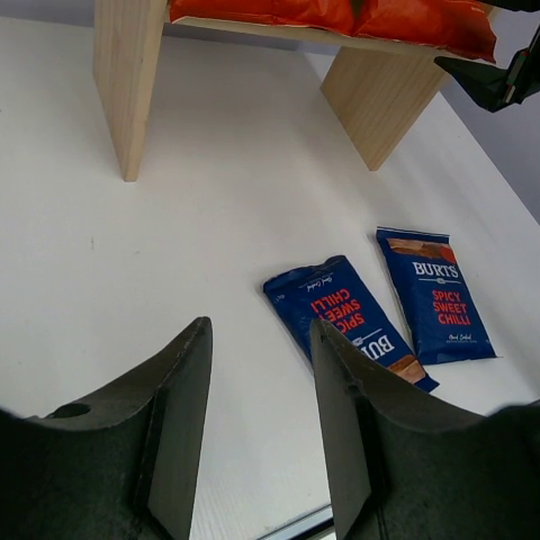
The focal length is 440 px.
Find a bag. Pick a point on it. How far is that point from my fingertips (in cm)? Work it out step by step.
Where the fingertips would meet: pixel (264, 331), depth ~ 14.9 cm
Bag: pixel (440, 312), depth ~ 55.7 cm
Ahead = object depth - fingertip depth = 55.7 - 14.9 = 40.8 cm
Right of the fingertips ~ 21.8 cm
Down from the fingertips ~ 2.9 cm
Total distance = sqrt(ahead**2 + right**2 + down**2) = sqrt(40.8**2 + 21.8**2 + 2.9**2) = 46.3 cm
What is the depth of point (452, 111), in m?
0.921
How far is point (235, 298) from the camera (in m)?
0.488
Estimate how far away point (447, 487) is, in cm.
5.1
